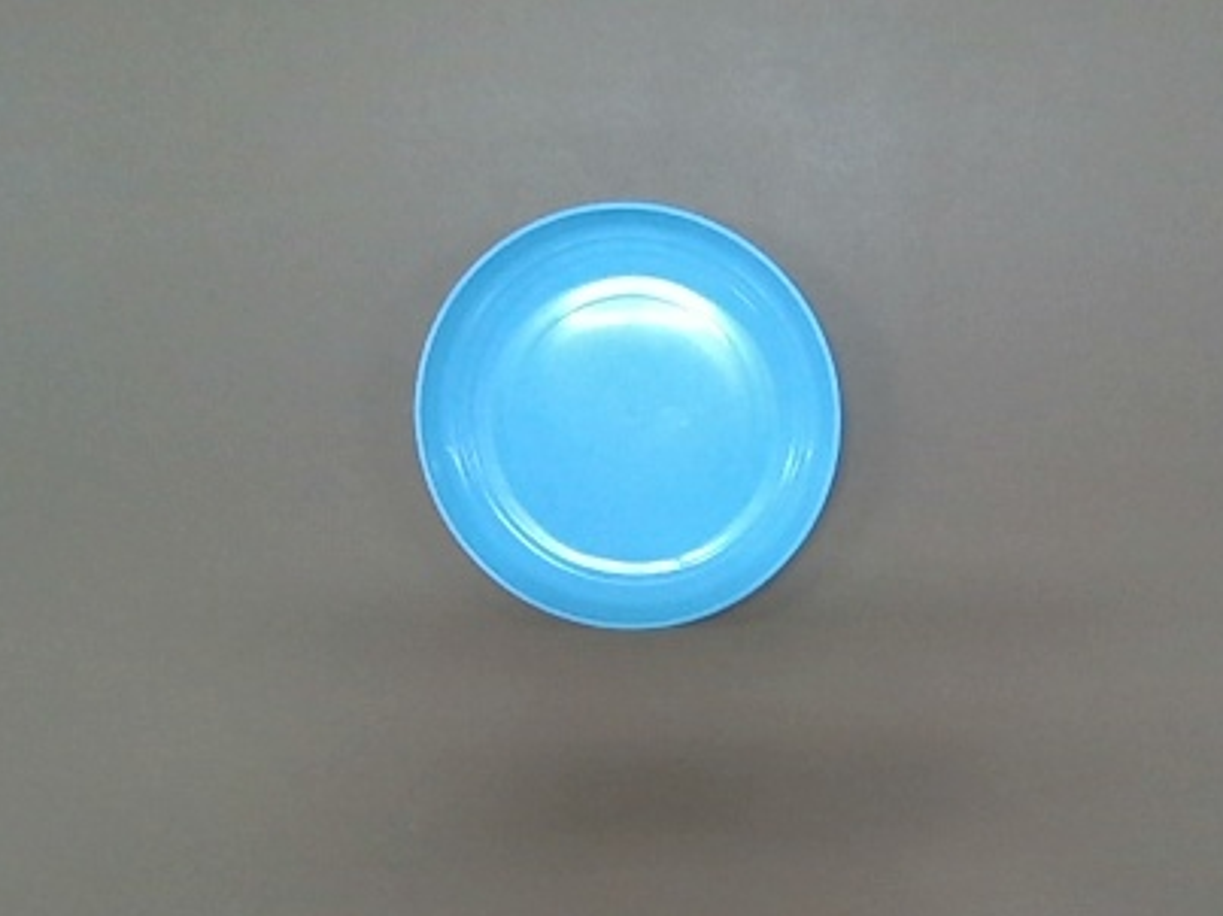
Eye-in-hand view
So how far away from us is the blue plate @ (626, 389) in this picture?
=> approx. 560 mm
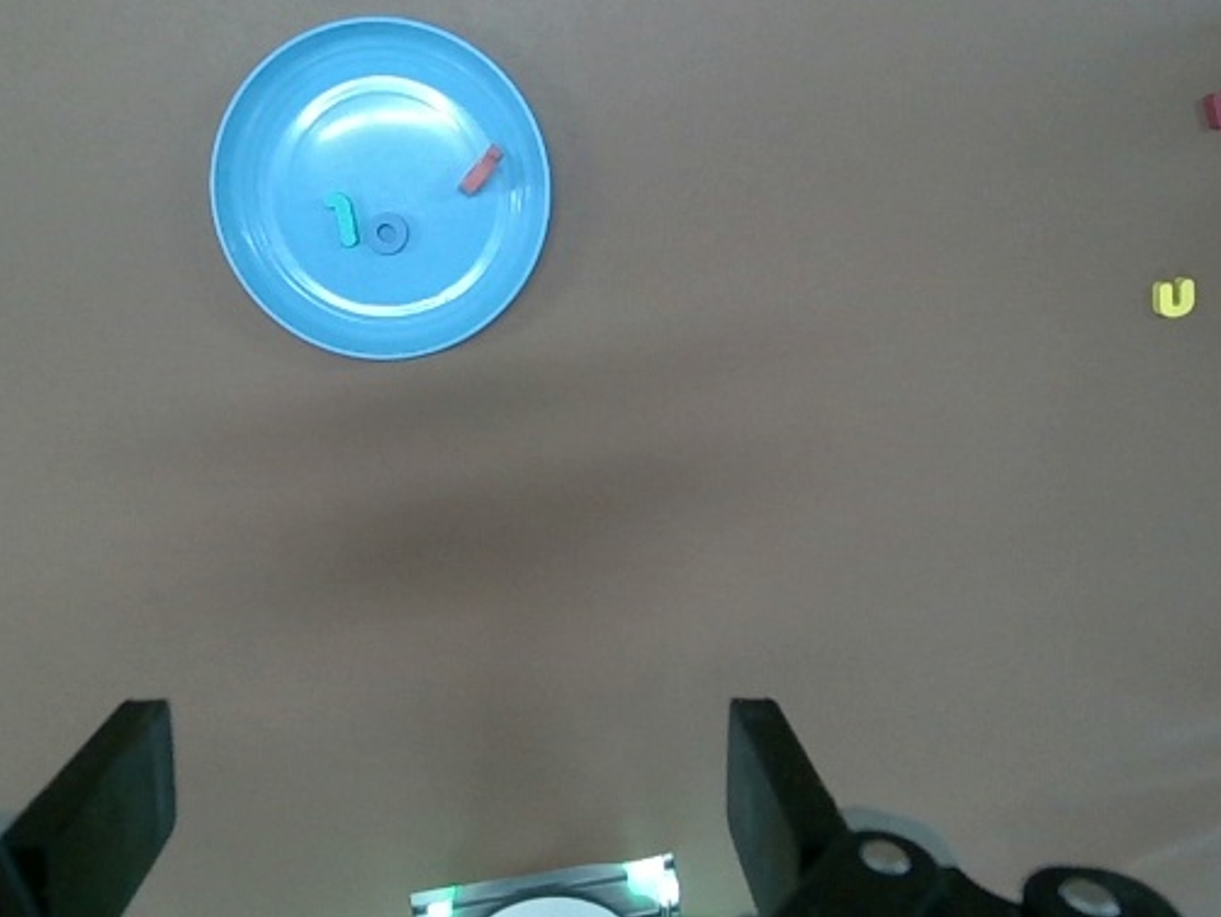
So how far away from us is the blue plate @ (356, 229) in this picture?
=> approx. 568 mm
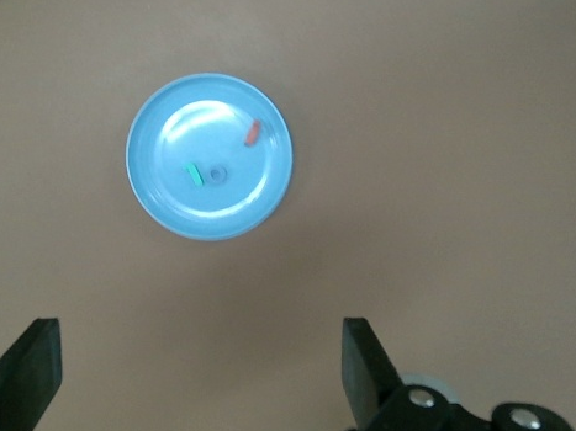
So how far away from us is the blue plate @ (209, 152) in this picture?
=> approx. 585 mm
